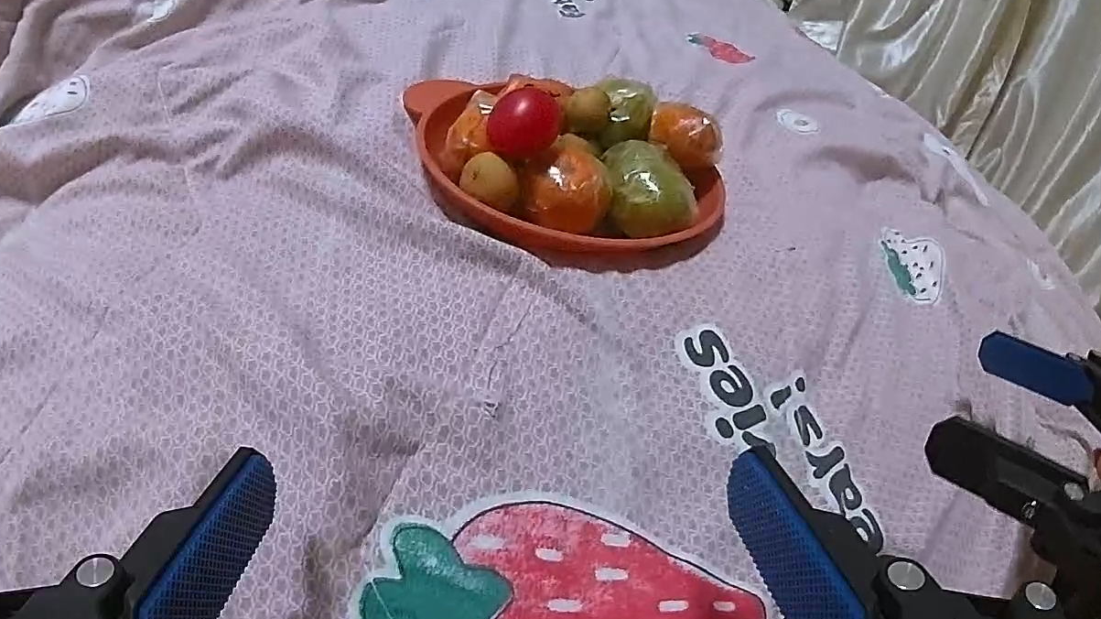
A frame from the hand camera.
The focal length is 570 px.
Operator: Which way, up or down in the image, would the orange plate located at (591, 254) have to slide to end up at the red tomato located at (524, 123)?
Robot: up
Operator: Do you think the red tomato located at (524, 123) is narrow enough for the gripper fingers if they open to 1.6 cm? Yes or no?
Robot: no
